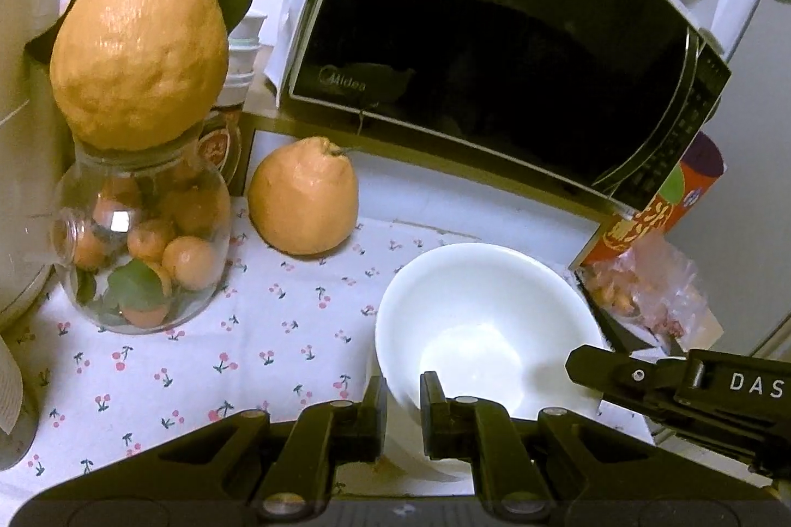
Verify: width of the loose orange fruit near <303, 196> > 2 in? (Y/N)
Y

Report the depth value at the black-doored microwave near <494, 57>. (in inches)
11.2 in

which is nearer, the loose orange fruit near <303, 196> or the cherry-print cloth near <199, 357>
the cherry-print cloth

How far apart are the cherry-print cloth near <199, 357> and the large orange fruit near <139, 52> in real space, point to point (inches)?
7.1 in

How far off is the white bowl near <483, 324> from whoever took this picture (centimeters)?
22.3 cm

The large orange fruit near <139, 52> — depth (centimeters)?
11.3 cm

